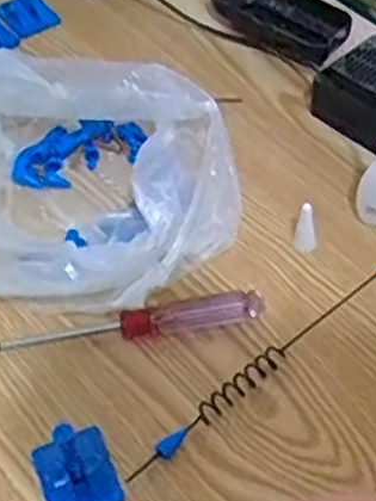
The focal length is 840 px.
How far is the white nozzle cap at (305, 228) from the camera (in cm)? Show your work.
Edges: (305, 202), (305, 254)
True size ≈ 3.1 cm
Size in pixels = 254 - 202 = 52 px
Distance = focal length * true size / size in pixels = 840 * 3.1 / 52 = 50.1 cm
